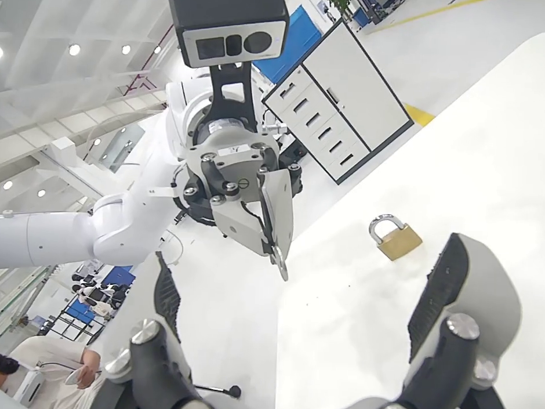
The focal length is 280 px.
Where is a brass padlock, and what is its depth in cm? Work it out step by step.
Pixel: (400, 242)
Opposite edges: (378, 246), (405, 225)
Size in pixels = sqrt((405 - 378)^2 + (246 - 225)^2) = 34 px
Physical size: about 4.0 cm
Depth = focal length * physical size / size in pixels = 280 * 4.0 / 34 = 32.9 cm
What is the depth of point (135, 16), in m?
4.741
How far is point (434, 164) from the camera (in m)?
0.402
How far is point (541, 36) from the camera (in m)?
0.382
